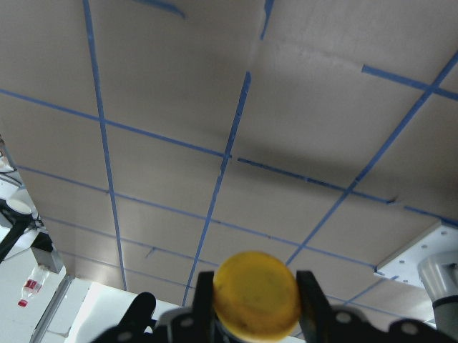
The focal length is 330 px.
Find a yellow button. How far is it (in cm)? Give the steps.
Pixel: (256, 300)
Edges: (213, 297), (299, 297)
Size in pixels = 299 - 213 = 86 px
Actual size ≈ 3.6 cm
Depth = focal length * actual size / size in pixels = 330 * 3.6 / 86 = 13.8 cm
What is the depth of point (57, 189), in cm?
84.0
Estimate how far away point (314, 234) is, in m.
0.766
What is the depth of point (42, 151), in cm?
72.9
